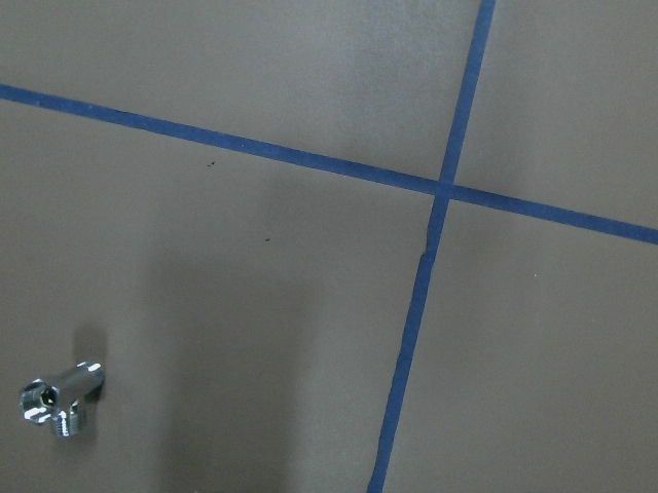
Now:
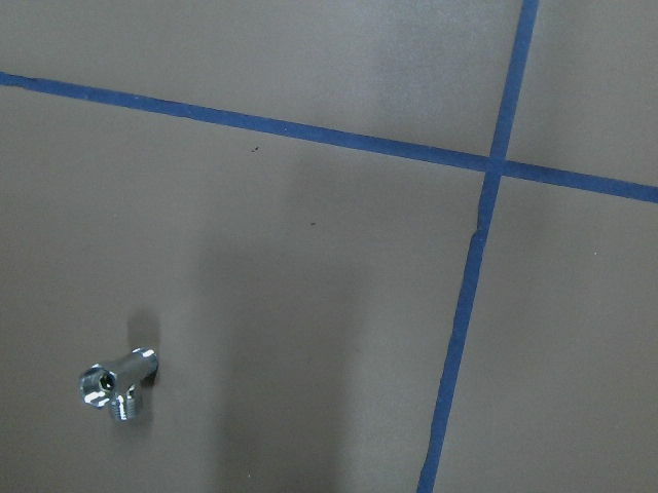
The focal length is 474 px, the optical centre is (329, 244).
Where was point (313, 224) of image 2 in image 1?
[267, 240]
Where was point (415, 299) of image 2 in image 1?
[366, 316]
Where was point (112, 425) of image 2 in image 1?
[54, 442]
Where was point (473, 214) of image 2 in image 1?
[422, 235]
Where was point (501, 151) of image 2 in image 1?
[450, 176]
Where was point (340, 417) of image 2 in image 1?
[290, 432]
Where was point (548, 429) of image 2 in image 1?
[489, 443]
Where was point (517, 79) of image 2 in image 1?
[466, 108]
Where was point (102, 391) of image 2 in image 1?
[43, 407]
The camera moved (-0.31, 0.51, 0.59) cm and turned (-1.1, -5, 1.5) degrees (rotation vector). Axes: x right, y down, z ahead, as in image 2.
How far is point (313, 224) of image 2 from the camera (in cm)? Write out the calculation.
Same point in image 1: (267, 240)
Lens distortion: small
Corrected for the turn = (267, 240) rotated by (1.1, 5, -1.5) degrees = (308, 232)
Parallax in y = 232 - 224 = 8 px, too small to triangulate
Depth by eye ~ 32.4 cm
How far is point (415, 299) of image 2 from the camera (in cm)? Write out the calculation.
Same point in image 1: (366, 316)
Lens distortion: small
Corrected for the turn = (366, 316) rotated by (1.1, 5, -1.5) degrees = (410, 306)
Parallax in y = 306 - 299 = 7 px, too small to triangulate
Depth by eye ~ 31.6 cm
